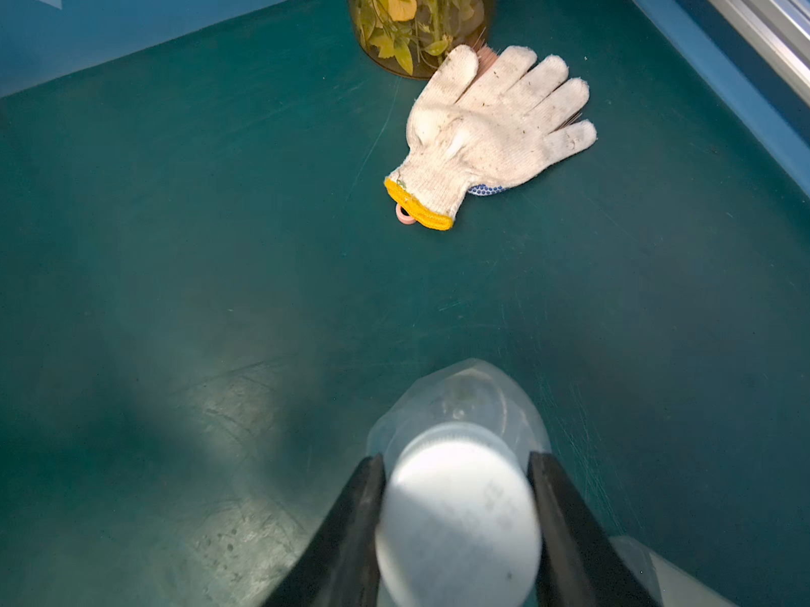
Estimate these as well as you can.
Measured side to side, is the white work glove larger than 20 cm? No
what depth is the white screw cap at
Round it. 8 cm
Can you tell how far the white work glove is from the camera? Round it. 30 cm
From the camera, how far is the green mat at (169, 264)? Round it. 27 cm
